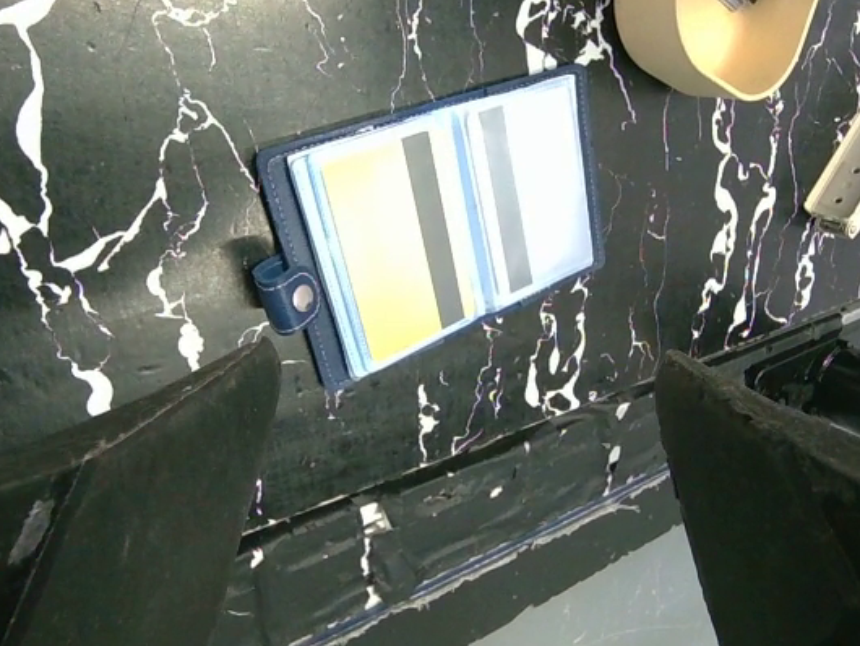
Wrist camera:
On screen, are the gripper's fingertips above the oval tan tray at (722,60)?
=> no
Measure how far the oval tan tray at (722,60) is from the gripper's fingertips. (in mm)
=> roughly 267 millimeters
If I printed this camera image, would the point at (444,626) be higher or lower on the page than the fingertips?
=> lower
